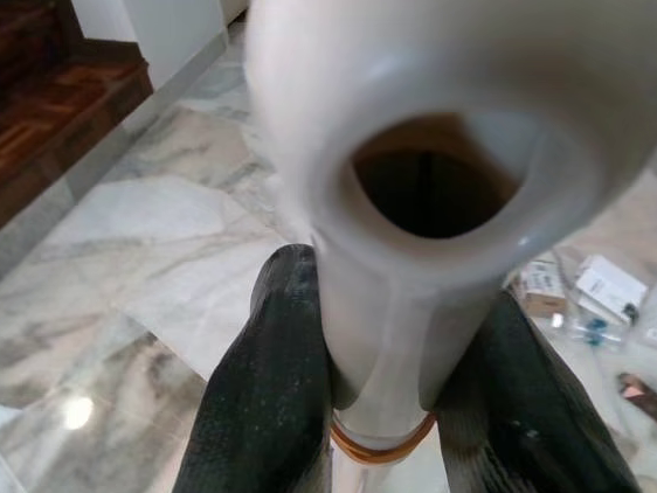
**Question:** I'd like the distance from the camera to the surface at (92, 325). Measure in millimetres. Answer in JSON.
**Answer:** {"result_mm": 1014}

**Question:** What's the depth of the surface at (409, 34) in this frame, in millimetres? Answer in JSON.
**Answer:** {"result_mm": 47}

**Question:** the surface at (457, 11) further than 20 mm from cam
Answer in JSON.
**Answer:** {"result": true}

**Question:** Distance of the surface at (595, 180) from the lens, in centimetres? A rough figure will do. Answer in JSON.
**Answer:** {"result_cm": 5}

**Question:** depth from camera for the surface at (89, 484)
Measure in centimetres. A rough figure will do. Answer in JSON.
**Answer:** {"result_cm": 80}

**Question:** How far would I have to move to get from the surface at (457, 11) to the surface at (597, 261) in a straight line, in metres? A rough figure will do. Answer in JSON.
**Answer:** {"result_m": 1.09}

